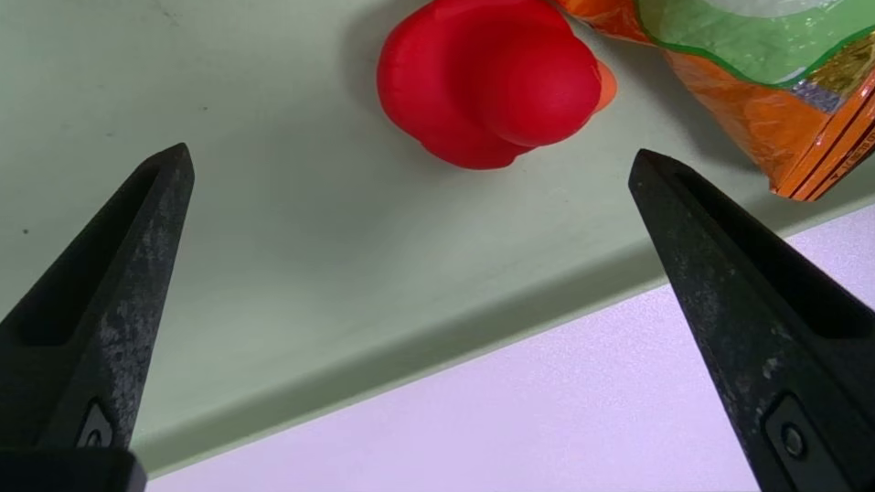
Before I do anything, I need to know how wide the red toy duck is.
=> 4 centimetres
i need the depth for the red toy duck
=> 13 centimetres
